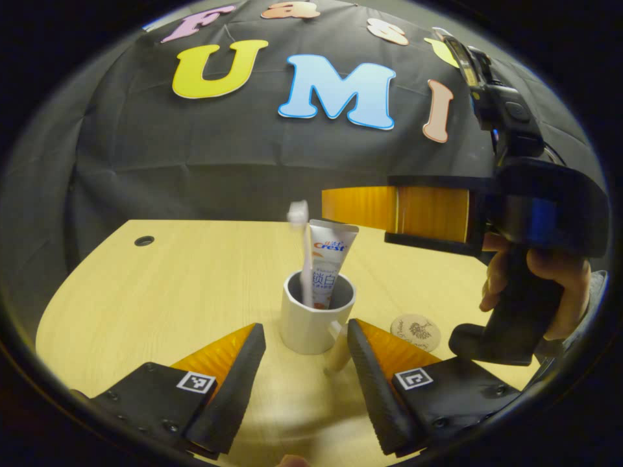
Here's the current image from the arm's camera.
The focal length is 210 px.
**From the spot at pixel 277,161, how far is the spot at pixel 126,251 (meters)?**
~0.538 m.

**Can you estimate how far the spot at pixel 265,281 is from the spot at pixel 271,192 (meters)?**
~0.397 m.

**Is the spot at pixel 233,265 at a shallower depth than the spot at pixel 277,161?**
Yes.

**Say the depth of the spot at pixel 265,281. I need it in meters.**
~0.375 m.

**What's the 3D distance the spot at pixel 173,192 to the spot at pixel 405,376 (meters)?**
~0.785 m.

